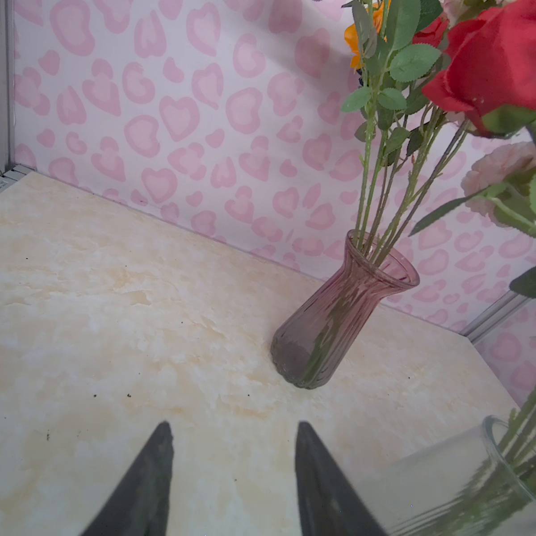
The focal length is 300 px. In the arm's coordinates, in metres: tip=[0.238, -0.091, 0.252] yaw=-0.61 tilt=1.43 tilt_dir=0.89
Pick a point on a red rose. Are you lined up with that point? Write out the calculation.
Red rose: at (506, 77)
Spot straight below the gripper: below the picture
Error right in the picture ~ 0.073 m
Error up in the picture ~ 0.095 m
Picture right, in the arm's axes = (cos(yaw), sin(yaw)) = (cos(-0.61), sin(-0.61)) = (0.820, -0.573)
Picture up, in the arm's axes = (-sin(yaw), cos(yaw)) = (0.573, 0.820)
Move = error right * picture right + error up * picture up = 0.073 * (0.820, -0.573) + 0.095 * (0.573, 0.820) = (0.114, 0.036) m
New position = tip + move = (0.238, -0.091) + (0.114, 0.036) = (0.352, -0.055) m
Length of the move = sqrt(0.114**2 + 0.036**2) = 0.120 m
Lined up (within 0.02 m)? 0.120 >= 0.02, so no
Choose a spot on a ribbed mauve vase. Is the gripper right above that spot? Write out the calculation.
Ribbed mauve vase: at (316, 336)
Spot straight below the gripper: below the picture
Error right in the picture ~ 0.199 m
Error up in the picture ~ 0.238 m
Picture right, in the arm's axes = (cos(yaw), sin(yaw)) = (cos(-0.61), sin(-0.61)) = (0.820, -0.573)
Picture up, in the arm's axes = (-sin(yaw), cos(yaw)) = (0.573, 0.820)
Move = error right * picture right + error up * picture up = 0.199 * (0.820, -0.573) + 0.238 * (0.573, 0.820) = (0.300, 0.081) m
New position = tip + move = (0.238, -0.091) + (0.300, 0.081) = (0.538, -0.010) m
Length of the move = sqrt(0.300**2 + 0.081**2) = 0.311 m
Lined up (within 0.02 m)? 0.311 >= 0.02, so no
